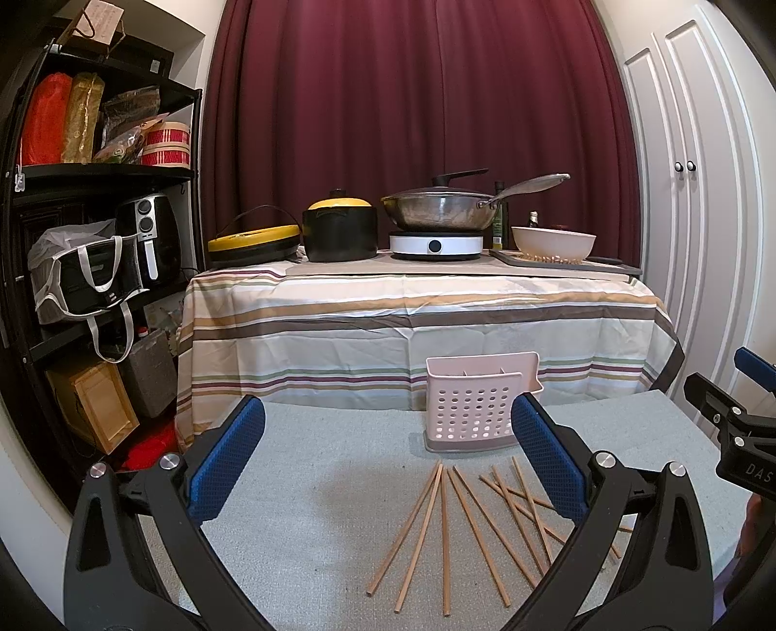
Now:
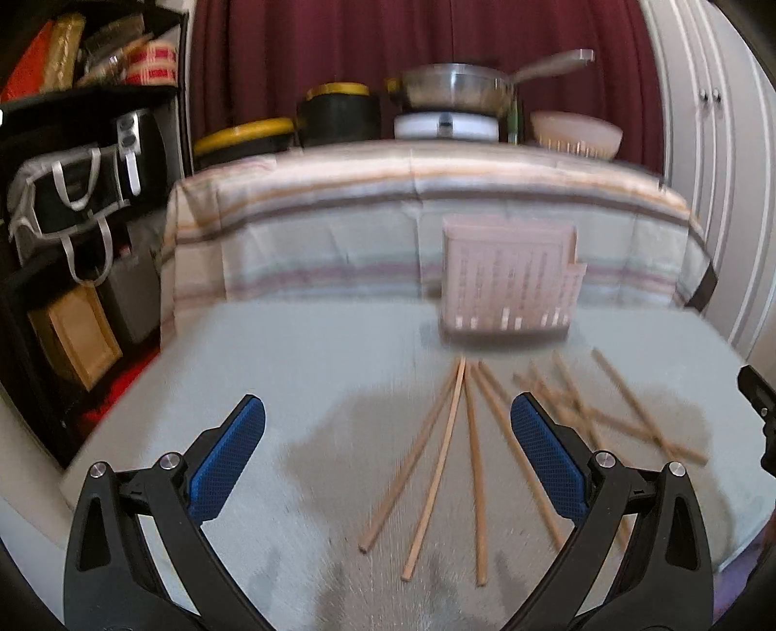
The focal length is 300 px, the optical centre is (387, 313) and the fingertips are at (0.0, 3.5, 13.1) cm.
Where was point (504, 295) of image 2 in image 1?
[474, 415]
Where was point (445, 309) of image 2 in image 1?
[428, 425]
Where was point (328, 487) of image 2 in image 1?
[343, 555]
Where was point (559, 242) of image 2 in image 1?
[520, 373]
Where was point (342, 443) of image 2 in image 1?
[350, 525]
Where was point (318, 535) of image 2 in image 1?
[338, 586]
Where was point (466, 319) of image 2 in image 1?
[444, 433]
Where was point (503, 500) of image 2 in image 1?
[463, 564]
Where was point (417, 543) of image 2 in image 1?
[404, 589]
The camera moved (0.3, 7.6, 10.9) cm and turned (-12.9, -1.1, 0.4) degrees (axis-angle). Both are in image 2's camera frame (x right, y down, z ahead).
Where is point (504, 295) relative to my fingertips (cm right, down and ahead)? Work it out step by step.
Same point in image 1: (474, 415)
Lens distortion: too large to triangulate
Depth ≈ 32.3 cm
Right of the camera ≈ 13.2 cm
Down from the camera ≈ -2.1 cm
Offset = (right, down, depth) - fingertips = (13.2, -2.1, 32.3) - (0.0, 3.5, 13.1) = (13.2, -5.6, 19.2) cm
Is that point where the fingertips would close? no
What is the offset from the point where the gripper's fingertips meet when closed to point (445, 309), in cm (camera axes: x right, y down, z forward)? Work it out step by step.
Same point in image 1: (428, 425)
Lens distortion: too large to triangulate
Depth ≈ 35.4 cm
Right of the camera = (x - centre x) * depth / focal length = (445 - 387) * 35.4 / 300 = 6.8 cm
Down from the camera = (y - centre y) * depth / focal length = (309 - 313) * 35.4 / 300 = -0.5 cm
Offset = (right, down, depth) - fingertips = (6.8, -0.5, 35.4) - (0.0, 3.5, 13.1) = (6.8, -4.0, 22.3) cm
Is that point where the fingertips would close? no
